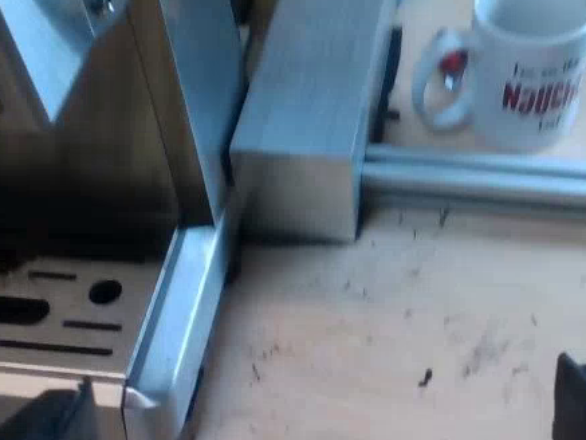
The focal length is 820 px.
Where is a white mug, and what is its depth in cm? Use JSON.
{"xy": [527, 44], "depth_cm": 52.2}
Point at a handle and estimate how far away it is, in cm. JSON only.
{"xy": [447, 42], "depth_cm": 54.2}
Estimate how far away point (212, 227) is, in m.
0.500
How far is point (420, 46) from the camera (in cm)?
67.2
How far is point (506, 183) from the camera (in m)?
0.539
